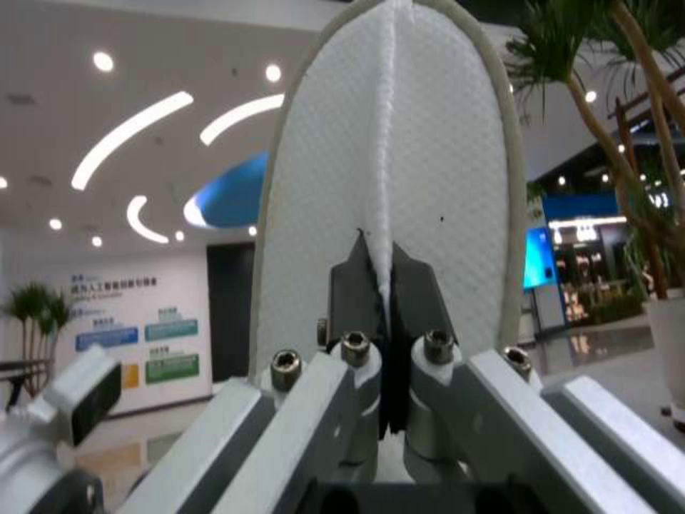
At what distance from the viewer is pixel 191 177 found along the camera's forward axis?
16.355ft

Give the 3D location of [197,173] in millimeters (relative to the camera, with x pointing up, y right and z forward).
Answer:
(909, -2069, 4940)

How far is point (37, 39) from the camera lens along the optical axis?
9.331ft

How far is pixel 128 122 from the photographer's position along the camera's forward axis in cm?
379.9

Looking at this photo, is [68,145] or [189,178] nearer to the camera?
[68,145]

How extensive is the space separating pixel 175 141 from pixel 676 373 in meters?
4.698

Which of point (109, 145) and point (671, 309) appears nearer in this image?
point (671, 309)

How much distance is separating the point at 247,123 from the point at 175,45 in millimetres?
1204

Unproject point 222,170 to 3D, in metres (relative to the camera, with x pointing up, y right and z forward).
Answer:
(0.951, -1.722, 5.006)

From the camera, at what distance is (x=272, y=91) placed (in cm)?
386.7

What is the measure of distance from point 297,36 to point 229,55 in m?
0.677

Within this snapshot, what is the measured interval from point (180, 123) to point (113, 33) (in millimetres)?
1108

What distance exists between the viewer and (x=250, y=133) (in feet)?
14.528

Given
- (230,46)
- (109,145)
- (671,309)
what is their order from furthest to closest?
(109,145) > (230,46) > (671,309)

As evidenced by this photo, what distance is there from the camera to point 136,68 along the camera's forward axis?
127.81 inches

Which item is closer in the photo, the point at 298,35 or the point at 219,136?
the point at 298,35

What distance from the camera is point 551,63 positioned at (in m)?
1.922

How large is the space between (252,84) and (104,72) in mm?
1364

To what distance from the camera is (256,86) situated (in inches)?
147.78

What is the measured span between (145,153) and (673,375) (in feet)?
16.583

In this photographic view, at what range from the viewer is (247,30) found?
3133 mm

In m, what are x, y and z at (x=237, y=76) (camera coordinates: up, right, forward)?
(1.419, -1.087, 3.585)

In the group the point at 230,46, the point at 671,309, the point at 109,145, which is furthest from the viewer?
the point at 109,145
